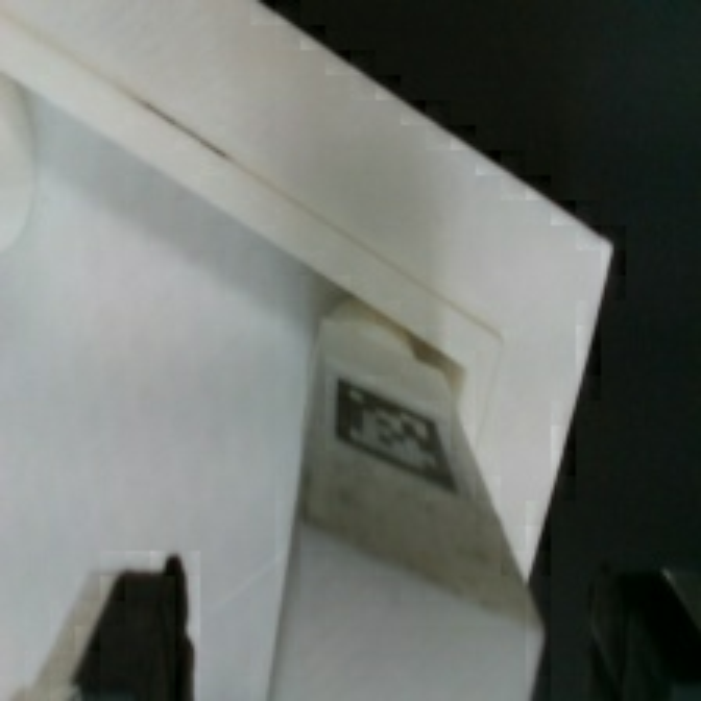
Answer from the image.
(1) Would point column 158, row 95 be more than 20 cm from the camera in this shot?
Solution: no
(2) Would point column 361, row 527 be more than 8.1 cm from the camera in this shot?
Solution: no
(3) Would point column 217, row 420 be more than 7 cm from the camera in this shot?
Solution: yes
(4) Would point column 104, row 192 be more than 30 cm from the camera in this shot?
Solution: no
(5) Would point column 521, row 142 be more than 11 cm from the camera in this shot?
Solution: yes
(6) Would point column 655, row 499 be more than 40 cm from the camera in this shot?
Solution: no
